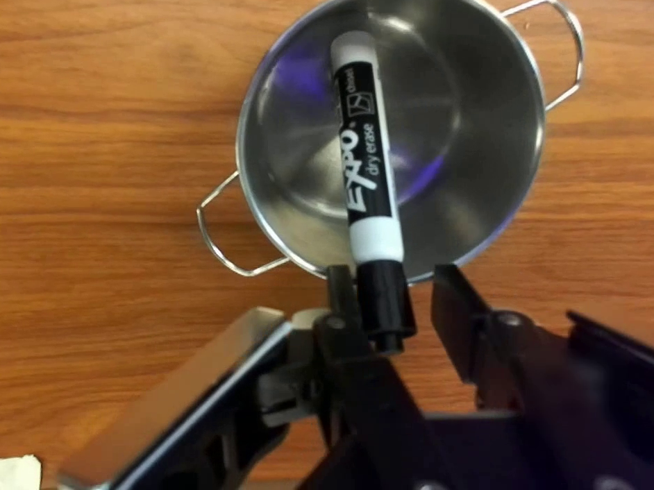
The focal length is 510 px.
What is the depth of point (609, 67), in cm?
21.2
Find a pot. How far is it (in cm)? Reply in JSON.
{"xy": [496, 130], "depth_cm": 17.1}
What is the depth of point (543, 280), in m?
0.243
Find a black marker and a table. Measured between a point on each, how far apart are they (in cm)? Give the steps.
Black marker: pixel (367, 150), depth: about 16.1 cm
Table: pixel (77, 164), depth: about 21.1 cm
Offset across the image: about 11.5 cm
Depth offset = 21.1 - 16.1 = 5.0 cm
Distance = sqrt(offset across the image^2 + depth offset^2) = sqrt(11.5^2 + 5.0^2) = 12.5 cm
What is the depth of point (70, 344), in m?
0.238
